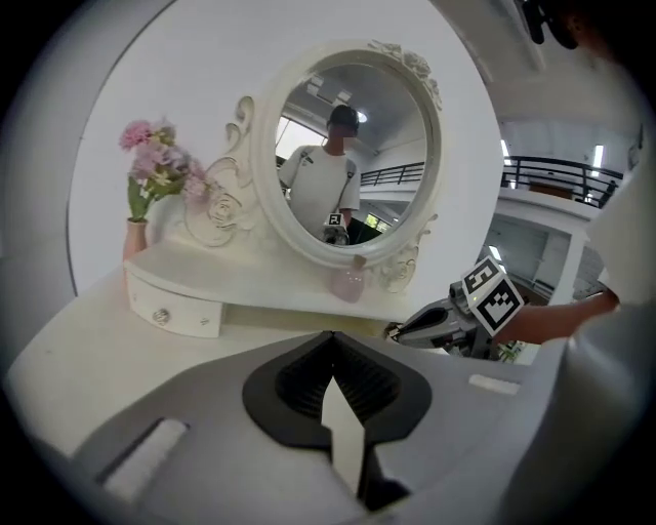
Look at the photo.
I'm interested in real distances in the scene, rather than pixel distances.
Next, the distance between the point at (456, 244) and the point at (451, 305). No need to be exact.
roughly 549 mm
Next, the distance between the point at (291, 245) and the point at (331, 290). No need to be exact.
roughly 141 mm
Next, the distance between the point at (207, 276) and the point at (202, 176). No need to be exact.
roughly 166 mm
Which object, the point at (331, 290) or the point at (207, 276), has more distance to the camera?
the point at (331, 290)
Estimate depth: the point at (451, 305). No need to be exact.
roughly 212 mm
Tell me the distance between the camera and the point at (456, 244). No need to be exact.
roughly 585 mm
